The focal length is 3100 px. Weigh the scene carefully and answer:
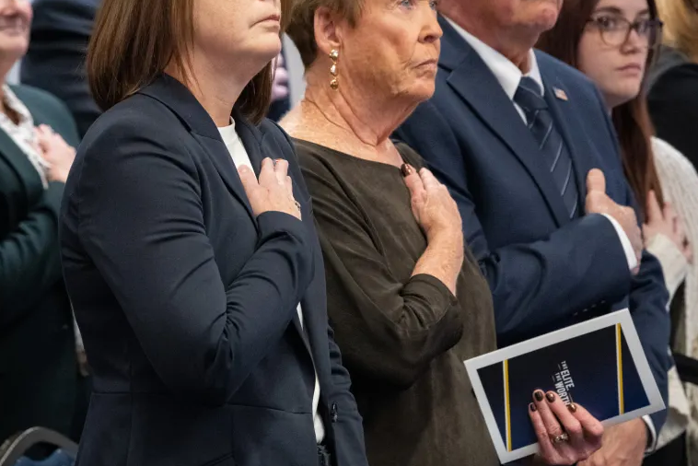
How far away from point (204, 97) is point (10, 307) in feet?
9.43

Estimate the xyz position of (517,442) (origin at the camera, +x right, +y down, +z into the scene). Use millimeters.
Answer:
(262, 326, 4827)

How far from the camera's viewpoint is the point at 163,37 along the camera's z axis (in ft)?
13.6

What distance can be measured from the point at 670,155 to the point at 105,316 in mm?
3336

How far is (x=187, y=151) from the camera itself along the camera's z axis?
395cm

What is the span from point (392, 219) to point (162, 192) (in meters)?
1.12

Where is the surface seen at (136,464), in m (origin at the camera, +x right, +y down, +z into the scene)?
(-0.26, 0.29, 3.85)

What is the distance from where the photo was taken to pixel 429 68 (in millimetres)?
4996

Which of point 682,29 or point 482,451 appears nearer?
point 482,451

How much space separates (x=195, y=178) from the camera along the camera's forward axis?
395 centimetres

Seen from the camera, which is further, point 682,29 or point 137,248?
point 682,29

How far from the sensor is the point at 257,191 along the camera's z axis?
415cm

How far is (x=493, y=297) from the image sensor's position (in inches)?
206

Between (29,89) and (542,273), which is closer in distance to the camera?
(542,273)

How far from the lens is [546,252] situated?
5.32m

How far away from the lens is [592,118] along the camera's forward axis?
240 inches

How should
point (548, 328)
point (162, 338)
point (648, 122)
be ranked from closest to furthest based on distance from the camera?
1. point (162, 338)
2. point (548, 328)
3. point (648, 122)

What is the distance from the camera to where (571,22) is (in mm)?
6838

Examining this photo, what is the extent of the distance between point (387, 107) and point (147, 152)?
1210 mm

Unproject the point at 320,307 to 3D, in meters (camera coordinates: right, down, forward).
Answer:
(-0.04, 0.10, 4.33)

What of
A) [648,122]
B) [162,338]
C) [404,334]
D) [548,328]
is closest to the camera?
[162,338]

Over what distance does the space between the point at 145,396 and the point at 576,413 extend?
3.79 ft

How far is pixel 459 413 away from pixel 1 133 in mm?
2750
